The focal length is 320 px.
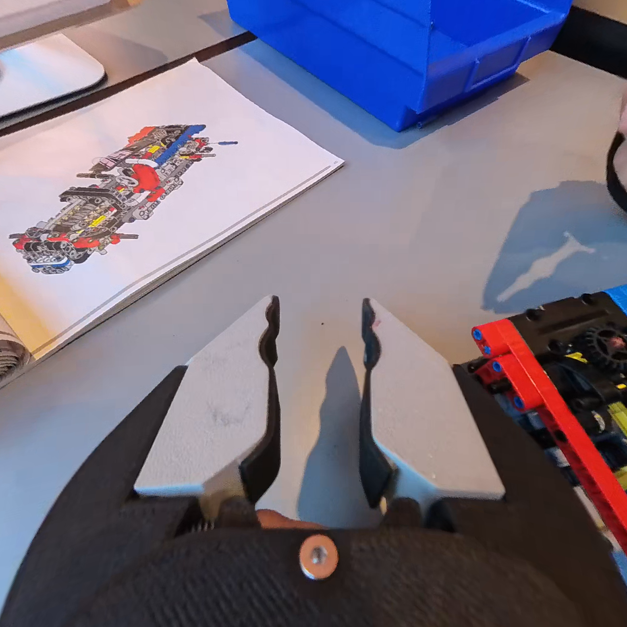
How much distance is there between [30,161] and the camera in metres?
0.248

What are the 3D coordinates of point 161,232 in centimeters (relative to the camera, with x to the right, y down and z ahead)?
(-9.9, -5.2, 21.9)

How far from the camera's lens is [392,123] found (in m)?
0.292

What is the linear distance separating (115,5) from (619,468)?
1.428 feet

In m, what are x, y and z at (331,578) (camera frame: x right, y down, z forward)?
(0.003, 0.039, 0.046)

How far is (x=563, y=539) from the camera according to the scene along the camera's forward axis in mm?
52

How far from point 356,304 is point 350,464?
0.093 meters

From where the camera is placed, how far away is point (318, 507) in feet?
0.468

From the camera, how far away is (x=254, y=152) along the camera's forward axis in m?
0.268

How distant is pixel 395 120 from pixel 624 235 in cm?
20.0

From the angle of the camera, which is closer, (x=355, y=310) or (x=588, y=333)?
(x=588, y=333)

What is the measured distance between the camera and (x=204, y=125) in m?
0.284

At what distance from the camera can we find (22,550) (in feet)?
0.431

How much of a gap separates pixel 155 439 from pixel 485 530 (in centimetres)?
6.8

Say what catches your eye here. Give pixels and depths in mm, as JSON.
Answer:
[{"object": "instruction booklet", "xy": [136, 195], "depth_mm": 237}, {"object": "grey table", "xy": [395, 216], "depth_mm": 241}, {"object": "lego model", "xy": [588, 413], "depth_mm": 121}]

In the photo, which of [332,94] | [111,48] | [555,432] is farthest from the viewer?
[111,48]

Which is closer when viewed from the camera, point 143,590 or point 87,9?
point 143,590

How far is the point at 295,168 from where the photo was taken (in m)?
0.261
